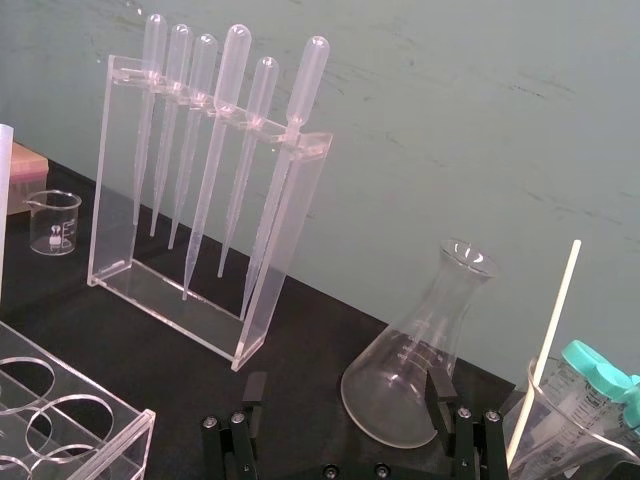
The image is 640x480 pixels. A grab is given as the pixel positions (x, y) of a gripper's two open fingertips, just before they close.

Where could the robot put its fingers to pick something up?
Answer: [[10, 226], [92, 229]]

